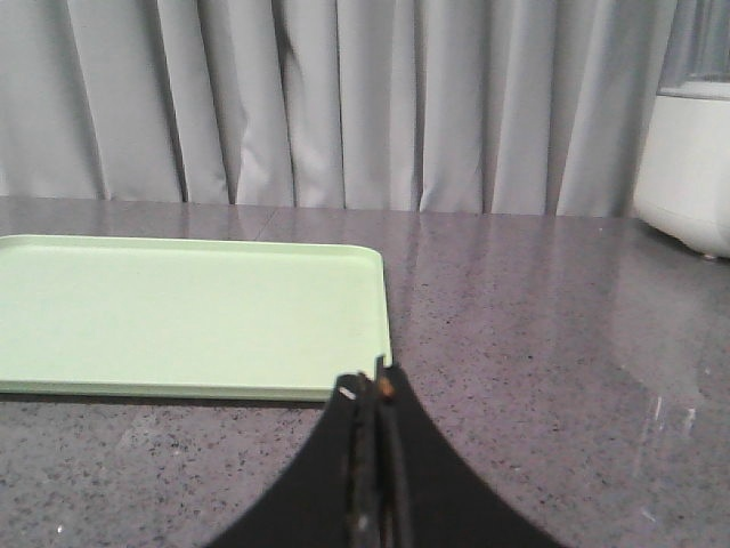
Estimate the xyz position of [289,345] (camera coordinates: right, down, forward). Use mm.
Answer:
(-49, 57, 379)

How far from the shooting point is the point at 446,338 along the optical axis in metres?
0.401

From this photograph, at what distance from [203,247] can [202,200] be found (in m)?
0.229

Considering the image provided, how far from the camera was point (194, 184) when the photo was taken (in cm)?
75.8

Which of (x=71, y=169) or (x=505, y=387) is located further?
(x=71, y=169)

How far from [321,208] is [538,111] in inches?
11.98

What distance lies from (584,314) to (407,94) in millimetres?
378

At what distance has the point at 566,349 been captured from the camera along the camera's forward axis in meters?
0.389

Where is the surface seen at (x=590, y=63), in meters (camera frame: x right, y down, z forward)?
(0.273, -0.235, 0.675)

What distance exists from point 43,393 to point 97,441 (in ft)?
0.183

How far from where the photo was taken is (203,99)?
2.375 ft

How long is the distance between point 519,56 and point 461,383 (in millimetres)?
481

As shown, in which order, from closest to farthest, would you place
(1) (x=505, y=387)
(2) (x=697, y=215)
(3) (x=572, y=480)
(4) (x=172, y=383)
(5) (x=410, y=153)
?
(3) (x=572, y=480), (4) (x=172, y=383), (1) (x=505, y=387), (2) (x=697, y=215), (5) (x=410, y=153)

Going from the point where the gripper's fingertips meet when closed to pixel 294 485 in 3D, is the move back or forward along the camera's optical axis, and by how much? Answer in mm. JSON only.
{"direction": "back", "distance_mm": 43}

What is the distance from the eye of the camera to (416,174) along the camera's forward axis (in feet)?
2.440

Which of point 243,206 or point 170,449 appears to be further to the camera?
point 243,206

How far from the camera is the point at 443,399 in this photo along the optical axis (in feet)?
1.074

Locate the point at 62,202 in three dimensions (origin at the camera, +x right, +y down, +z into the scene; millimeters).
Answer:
(-393, -76, 745)

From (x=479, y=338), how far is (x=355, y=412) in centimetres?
32.2

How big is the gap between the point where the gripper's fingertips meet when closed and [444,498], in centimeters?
4.7

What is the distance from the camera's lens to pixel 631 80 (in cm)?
70.1

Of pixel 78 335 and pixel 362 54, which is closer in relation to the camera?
pixel 78 335

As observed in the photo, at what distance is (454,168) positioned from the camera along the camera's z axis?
73.6 centimetres

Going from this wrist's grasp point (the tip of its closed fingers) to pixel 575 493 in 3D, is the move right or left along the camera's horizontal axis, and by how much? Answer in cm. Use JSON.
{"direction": "right", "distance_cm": 9.4}

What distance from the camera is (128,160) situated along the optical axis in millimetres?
744

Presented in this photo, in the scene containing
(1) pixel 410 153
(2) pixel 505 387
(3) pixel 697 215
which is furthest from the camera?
(1) pixel 410 153

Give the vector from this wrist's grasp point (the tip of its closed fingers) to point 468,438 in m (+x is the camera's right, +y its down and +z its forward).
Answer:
(0.052, 0.060, 0.176)
